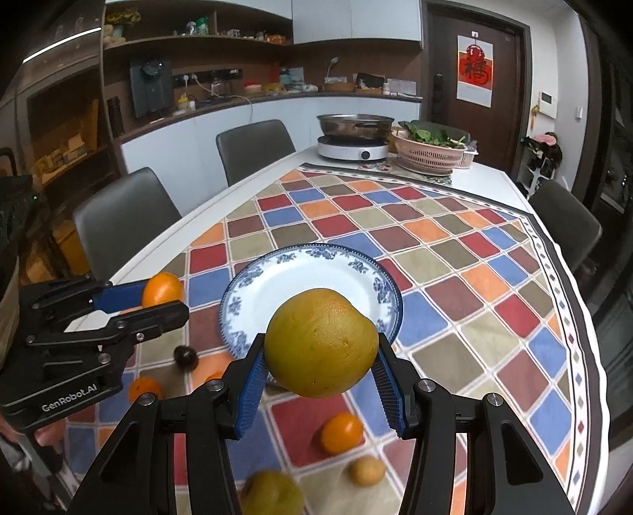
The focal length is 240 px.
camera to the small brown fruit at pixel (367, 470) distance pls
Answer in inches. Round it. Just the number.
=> 5
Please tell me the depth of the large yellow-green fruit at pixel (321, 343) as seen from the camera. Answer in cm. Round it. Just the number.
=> 9
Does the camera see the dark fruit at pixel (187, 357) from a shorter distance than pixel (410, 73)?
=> yep
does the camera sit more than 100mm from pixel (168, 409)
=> nope
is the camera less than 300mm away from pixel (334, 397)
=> yep
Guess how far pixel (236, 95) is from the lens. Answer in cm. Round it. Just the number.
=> 129
